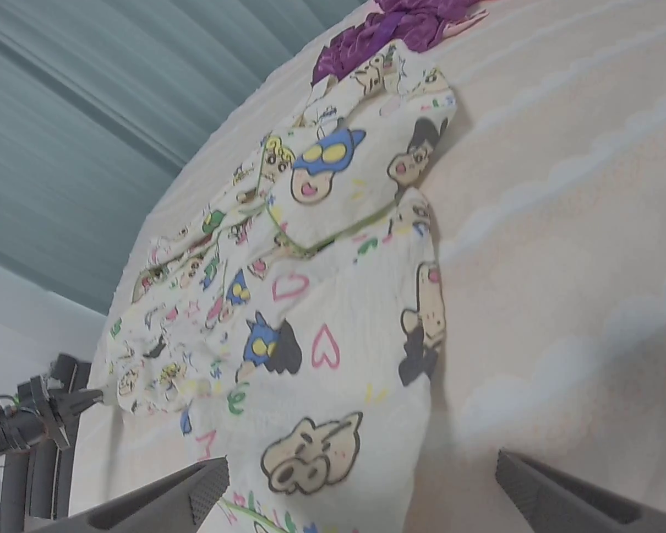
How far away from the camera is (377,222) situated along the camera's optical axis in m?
0.18

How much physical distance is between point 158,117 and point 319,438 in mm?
1717

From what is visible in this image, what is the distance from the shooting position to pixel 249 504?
0.10 meters

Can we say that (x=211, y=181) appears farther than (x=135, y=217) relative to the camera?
No

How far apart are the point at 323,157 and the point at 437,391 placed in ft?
0.46

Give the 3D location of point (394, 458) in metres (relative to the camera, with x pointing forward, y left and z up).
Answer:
(0.079, -0.020, -0.063)

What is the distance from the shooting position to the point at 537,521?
0.142 ft

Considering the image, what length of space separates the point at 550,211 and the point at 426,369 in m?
0.09

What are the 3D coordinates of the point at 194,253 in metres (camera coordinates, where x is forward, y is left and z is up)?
(0.364, 0.183, 0.021)

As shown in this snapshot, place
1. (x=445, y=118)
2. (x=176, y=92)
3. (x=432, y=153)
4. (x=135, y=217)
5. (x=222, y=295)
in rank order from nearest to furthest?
(x=445, y=118)
(x=432, y=153)
(x=222, y=295)
(x=176, y=92)
(x=135, y=217)

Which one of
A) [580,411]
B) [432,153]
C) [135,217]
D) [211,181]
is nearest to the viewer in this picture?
[580,411]

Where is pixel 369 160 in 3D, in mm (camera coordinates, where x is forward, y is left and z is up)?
(160, -20, 61)

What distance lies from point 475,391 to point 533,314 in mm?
37

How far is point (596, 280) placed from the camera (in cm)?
8.1

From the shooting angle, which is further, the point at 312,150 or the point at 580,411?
the point at 312,150

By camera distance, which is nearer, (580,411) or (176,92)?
(580,411)

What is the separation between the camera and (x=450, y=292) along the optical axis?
0.12 metres

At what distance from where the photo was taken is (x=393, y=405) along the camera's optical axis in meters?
0.10

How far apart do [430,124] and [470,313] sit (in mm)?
115

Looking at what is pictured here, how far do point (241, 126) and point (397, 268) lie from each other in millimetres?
760

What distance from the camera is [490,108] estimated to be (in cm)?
17.2

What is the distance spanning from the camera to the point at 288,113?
0.47m

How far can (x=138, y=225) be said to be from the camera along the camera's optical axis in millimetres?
1649
